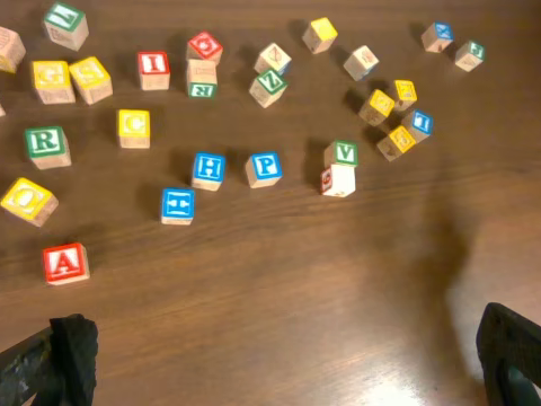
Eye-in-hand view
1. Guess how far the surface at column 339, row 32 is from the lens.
546 mm
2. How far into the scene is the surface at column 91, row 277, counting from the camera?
354 mm
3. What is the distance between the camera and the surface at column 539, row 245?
547 mm
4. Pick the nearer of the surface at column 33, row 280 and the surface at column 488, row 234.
the surface at column 33, row 280
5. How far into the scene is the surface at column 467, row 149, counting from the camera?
557 mm
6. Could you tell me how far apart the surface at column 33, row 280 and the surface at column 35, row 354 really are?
316 mm
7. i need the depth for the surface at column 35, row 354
75 mm
